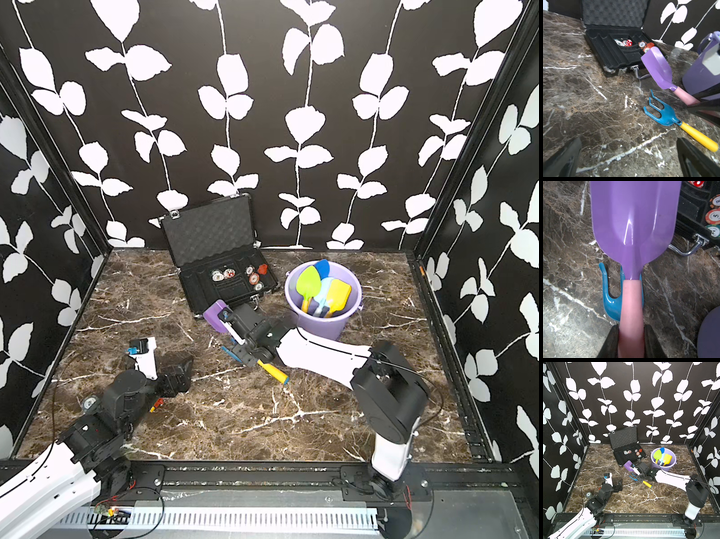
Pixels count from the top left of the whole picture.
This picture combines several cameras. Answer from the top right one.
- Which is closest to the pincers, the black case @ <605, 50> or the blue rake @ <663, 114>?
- the blue rake
